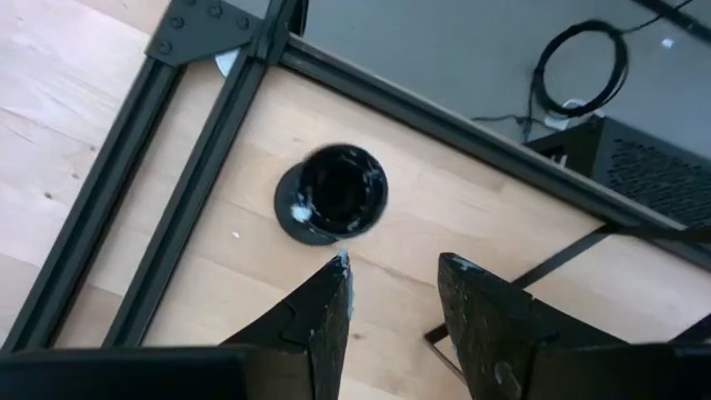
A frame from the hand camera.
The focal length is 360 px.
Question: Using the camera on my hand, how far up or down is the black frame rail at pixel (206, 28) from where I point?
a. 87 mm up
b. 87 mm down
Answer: a. 87 mm up

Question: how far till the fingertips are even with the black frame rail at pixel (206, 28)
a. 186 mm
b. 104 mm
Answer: a. 186 mm

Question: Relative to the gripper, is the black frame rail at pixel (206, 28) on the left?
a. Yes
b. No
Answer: a. Yes

